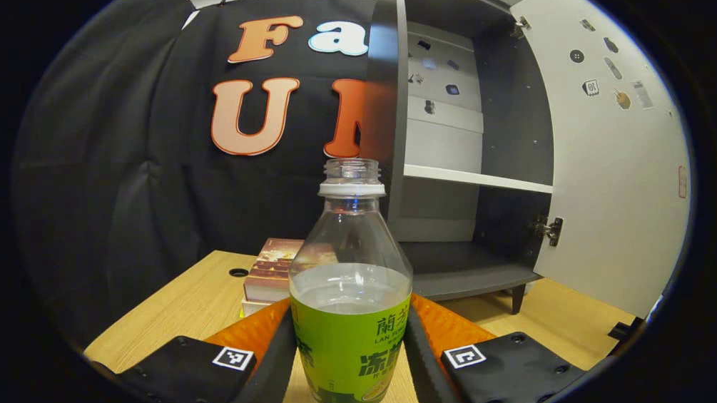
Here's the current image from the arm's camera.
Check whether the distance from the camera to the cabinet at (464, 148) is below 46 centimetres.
no
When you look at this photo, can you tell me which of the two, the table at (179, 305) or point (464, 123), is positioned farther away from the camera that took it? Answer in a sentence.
That would be point (464, 123).
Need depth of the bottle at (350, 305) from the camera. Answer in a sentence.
I'd estimate 8.7 centimetres.
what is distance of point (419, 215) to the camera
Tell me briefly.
Somewhere near 57.3 centimetres.
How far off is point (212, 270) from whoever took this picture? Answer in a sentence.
I'd estimate 53.7 centimetres.
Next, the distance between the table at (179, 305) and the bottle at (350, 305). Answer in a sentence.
That's roughly 49.7 centimetres.
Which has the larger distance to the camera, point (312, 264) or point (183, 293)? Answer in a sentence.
I think point (183, 293).
